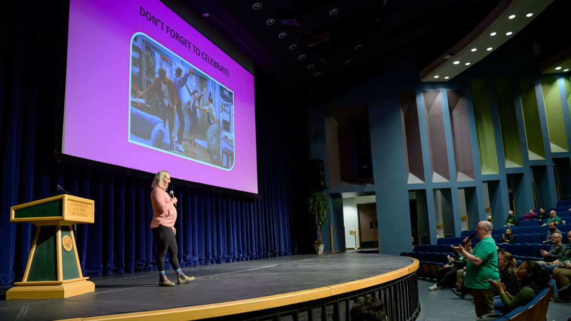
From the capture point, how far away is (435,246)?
32.7 ft

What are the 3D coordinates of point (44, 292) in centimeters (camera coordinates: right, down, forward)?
(-171, 93, 278)

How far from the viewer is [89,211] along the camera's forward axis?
3205 mm

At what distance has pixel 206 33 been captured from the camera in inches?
288

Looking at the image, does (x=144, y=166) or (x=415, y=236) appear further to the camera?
(x=415, y=236)

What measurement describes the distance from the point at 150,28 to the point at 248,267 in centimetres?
369

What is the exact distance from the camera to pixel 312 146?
1230 centimetres

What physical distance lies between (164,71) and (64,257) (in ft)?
11.5

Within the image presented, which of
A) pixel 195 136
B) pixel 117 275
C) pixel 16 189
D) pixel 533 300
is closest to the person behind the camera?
pixel 533 300

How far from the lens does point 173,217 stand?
3.45 meters

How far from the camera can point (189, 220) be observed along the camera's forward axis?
6.57 meters

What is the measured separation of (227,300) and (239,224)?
5994 millimetres

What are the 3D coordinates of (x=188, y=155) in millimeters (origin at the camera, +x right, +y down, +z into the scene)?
(-1502, -73, 6059)

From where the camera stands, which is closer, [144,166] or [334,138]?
[144,166]

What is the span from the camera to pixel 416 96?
41.8 feet

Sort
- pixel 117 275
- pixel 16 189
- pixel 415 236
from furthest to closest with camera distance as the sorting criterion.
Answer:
pixel 415 236 > pixel 117 275 > pixel 16 189

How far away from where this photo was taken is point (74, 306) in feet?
7.58

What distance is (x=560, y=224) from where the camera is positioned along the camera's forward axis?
7707 millimetres

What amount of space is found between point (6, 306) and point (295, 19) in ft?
21.6

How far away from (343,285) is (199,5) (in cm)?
573

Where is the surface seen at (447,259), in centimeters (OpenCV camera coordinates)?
(339, 208, 825)

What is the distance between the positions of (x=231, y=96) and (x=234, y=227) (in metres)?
2.65
